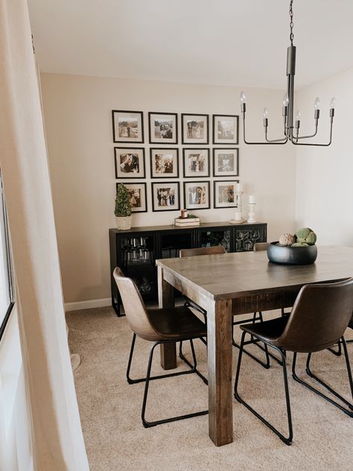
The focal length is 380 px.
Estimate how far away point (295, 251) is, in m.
2.541
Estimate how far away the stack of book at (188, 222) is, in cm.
439.6
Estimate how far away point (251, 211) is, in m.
4.664
